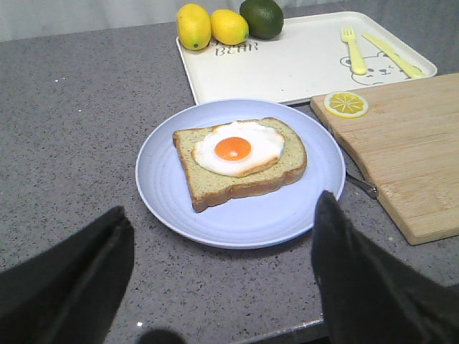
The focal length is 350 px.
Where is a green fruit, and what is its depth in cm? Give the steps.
Pixel: (263, 14)
Edges: (245, 19), (282, 19)
Span in pixels = 282 - 245 = 37 px
Actual span ≈ 6.6 cm
Depth = focal length × actual span / span in pixels = 350 × 6.6 / 37 = 62.4 cm
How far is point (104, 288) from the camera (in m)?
0.089
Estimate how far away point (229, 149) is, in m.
0.386
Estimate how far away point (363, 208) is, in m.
0.370
